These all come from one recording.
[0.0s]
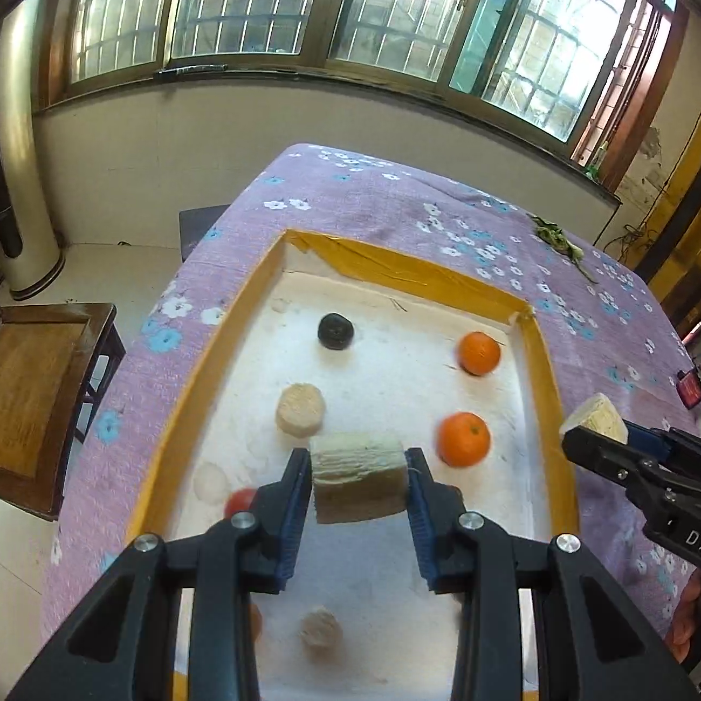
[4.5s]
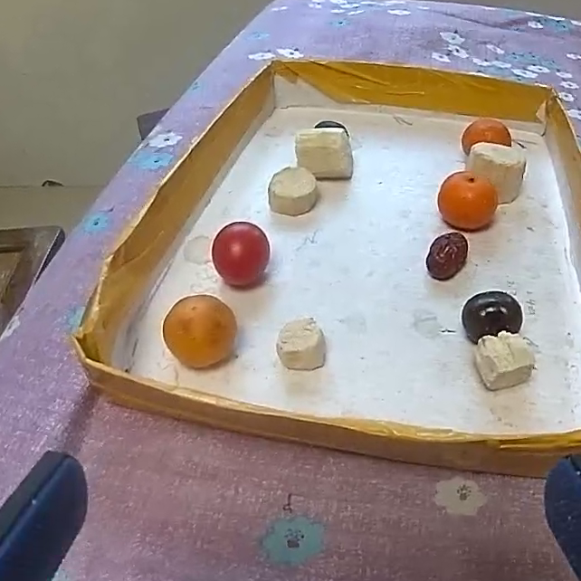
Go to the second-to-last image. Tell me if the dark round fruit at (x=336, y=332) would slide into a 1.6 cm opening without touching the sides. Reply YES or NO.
NO.
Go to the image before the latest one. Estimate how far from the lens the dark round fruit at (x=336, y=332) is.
Close to 22.8 cm.
